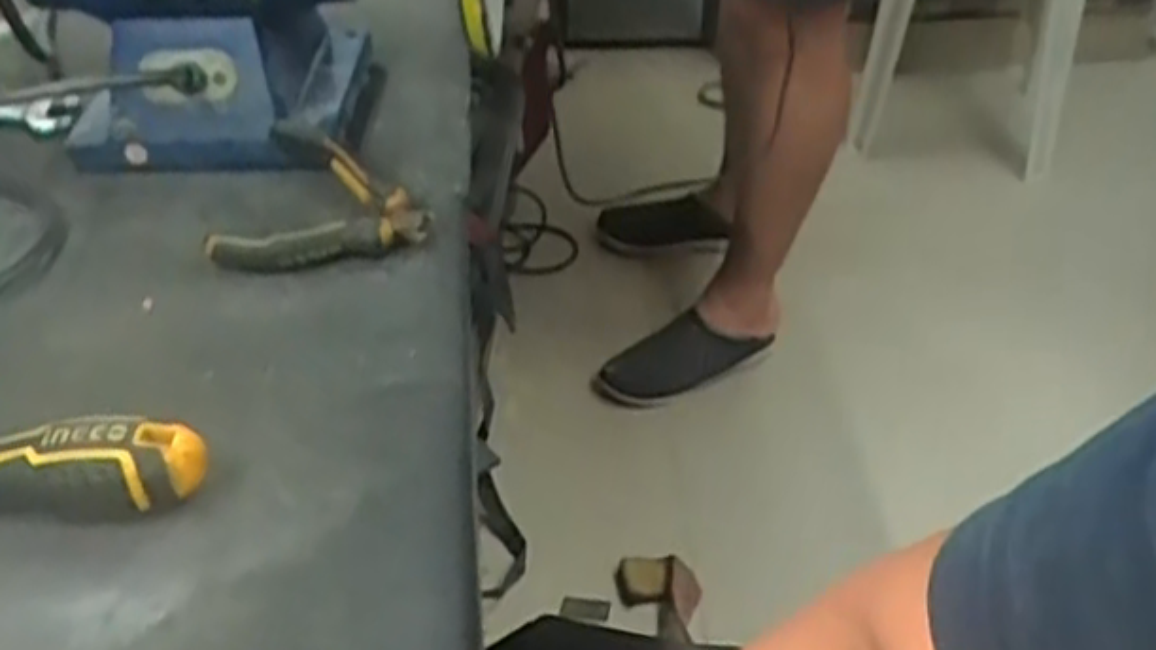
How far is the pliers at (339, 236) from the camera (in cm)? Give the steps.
Edge pixels: (205, 237), (427, 237)
Real size across the line of sight: about 10.9 cm
Size in the image = 427 - 205 = 222 px
Focal length: about 1130 px
Depth = focal length * real size / size in the image = 1130 * 10.9 / 222 = 55.5 cm
